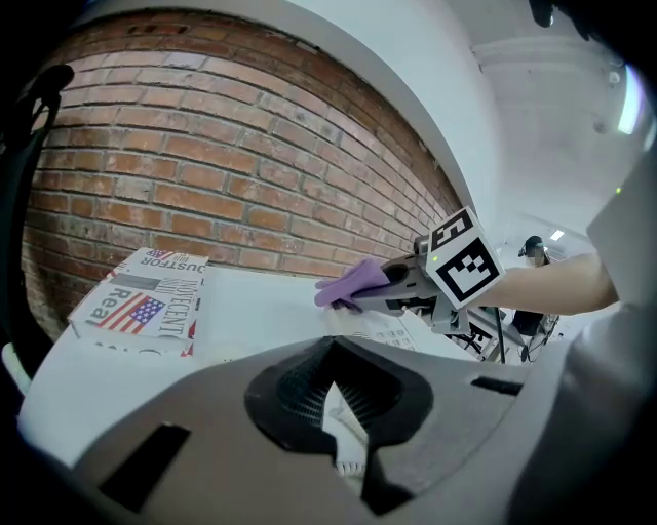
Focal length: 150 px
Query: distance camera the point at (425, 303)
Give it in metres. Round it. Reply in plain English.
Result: The z-distance from the camera to the point at (425, 303) is 0.18 m.
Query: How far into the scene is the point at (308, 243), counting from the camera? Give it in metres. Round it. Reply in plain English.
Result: The point at (308, 243) is at a depth of 0.48 m.
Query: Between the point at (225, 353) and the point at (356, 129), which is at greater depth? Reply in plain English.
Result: Measured from the camera, the farther of the point at (225, 353) and the point at (356, 129) is the point at (356, 129).
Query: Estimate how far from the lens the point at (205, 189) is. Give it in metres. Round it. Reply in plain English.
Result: From where the picture was taken, the point at (205, 189) is about 0.29 m away.
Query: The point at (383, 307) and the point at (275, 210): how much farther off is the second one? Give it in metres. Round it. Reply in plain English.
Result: The point at (275, 210) sits deeper in the scene than the point at (383, 307), by 0.19 m.
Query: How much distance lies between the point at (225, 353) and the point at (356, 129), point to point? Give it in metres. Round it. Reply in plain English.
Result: Going straight from the point at (225, 353) to the point at (356, 129) covers 0.64 m.
